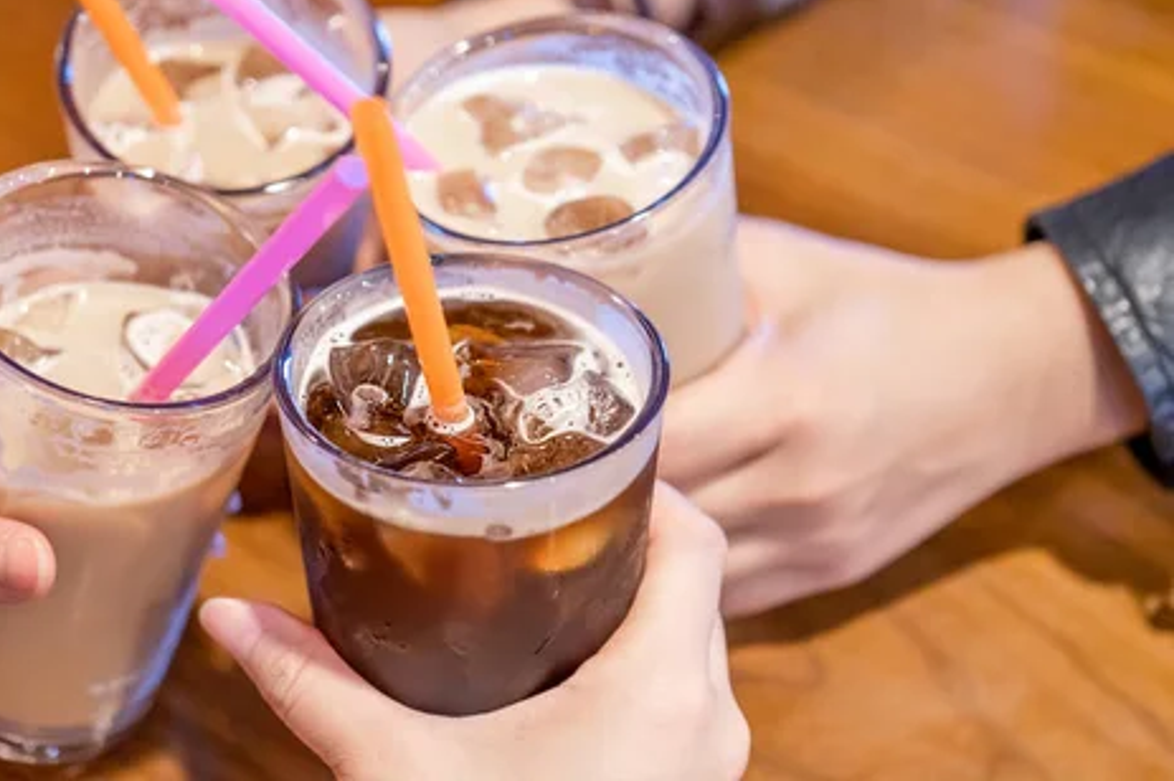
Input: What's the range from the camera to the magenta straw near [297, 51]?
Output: About 23.7 inches
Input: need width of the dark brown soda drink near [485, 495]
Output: About 3.0 inches
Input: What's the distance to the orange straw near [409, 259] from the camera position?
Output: About 21.9 inches
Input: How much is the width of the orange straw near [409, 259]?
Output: About 0.3 inches
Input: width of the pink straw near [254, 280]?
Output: About 0.3 inches
